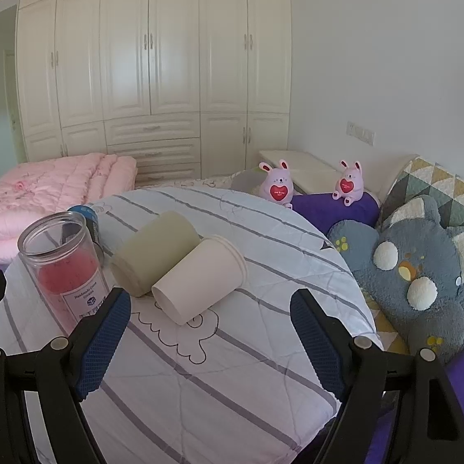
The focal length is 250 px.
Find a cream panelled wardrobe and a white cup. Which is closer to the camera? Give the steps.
Cream panelled wardrobe: pixel (155, 54), depth ~ 161.3 cm
White cup: pixel (214, 268), depth ~ 26.2 cm
Compare the depths: 26.2 < 161.3
Closer to the camera: white cup
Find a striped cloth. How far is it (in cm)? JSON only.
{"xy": [221, 394], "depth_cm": 19.0}
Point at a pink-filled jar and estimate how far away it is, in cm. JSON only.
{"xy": [57, 251], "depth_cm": 17.1}
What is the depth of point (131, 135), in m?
1.905
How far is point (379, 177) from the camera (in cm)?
109.0
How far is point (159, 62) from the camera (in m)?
1.649
